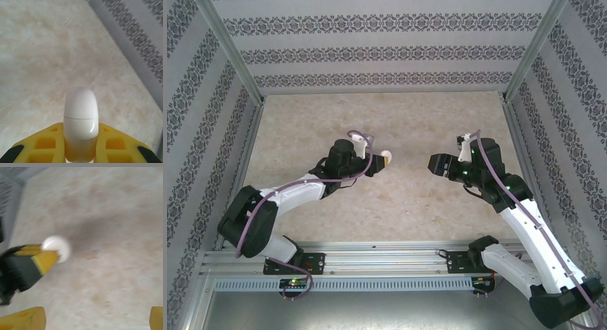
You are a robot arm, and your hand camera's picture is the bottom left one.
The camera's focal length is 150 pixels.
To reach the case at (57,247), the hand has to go left.
